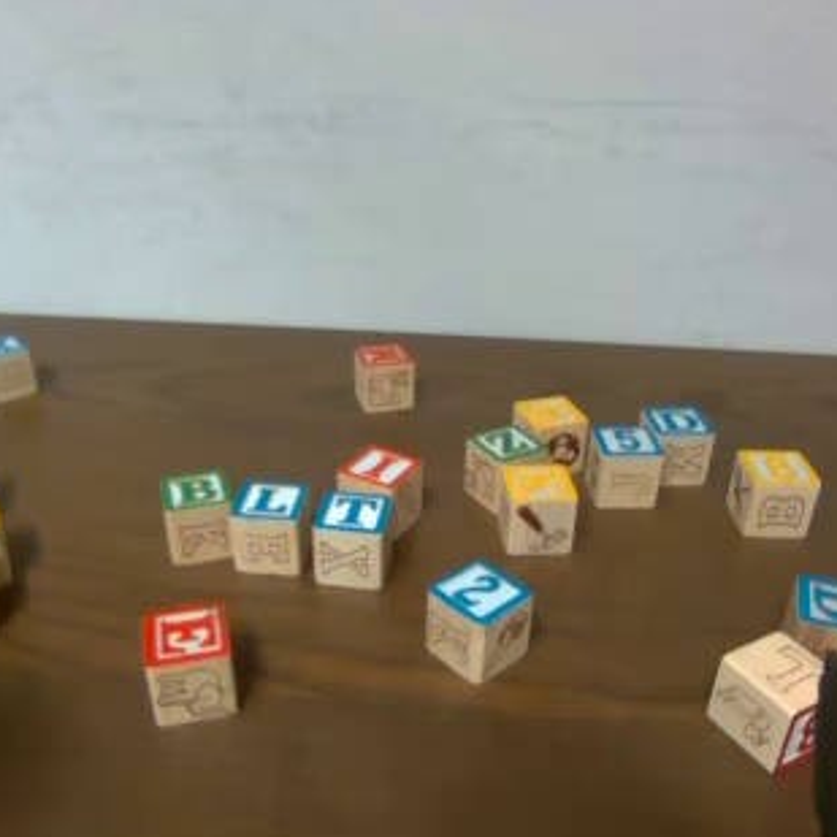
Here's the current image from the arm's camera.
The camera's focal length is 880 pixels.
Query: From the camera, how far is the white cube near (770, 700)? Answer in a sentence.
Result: It's roughly 287 millimetres from the lens.
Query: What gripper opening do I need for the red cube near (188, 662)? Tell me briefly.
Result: Looks like 29 millimetres.
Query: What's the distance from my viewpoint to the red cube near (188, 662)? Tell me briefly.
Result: Somewhere near 304 millimetres.
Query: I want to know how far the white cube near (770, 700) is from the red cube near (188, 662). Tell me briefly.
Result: 195 millimetres or so.
